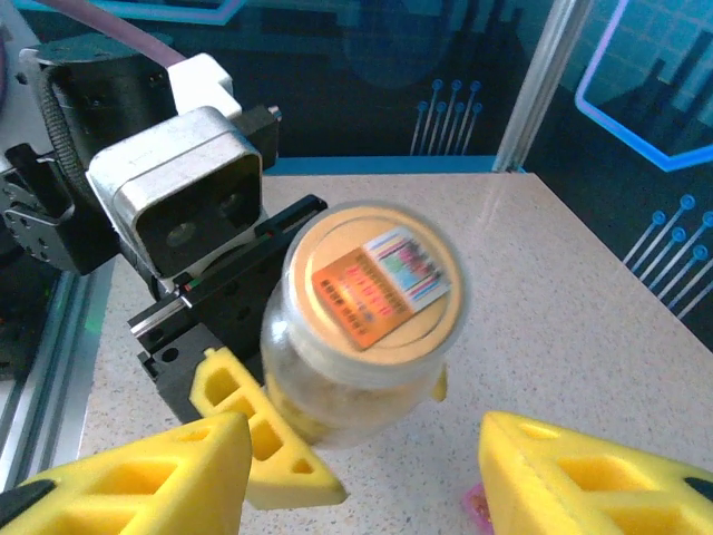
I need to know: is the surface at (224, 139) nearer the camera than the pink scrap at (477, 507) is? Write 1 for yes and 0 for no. 1
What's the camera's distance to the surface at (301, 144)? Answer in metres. 0.760 meters.
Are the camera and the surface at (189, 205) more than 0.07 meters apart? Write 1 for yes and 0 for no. 1
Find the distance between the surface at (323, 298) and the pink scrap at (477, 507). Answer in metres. 0.344 meters.
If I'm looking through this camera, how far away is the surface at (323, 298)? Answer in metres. 0.086 meters.
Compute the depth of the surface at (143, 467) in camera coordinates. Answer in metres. 0.071 meters.
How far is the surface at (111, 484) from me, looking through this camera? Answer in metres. 0.068 meters.
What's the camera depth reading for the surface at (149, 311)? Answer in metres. 0.169 meters.
